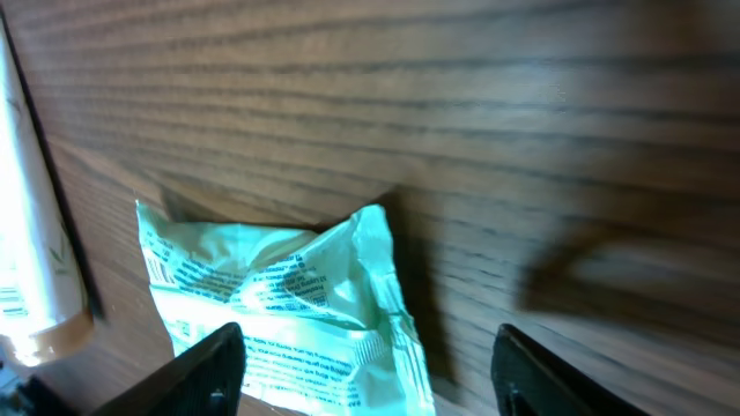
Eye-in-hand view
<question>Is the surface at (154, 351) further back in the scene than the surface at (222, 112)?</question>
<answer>Yes.</answer>
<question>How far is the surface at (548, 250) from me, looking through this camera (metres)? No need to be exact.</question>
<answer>0.09</answer>
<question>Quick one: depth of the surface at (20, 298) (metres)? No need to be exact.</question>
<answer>0.22</answer>
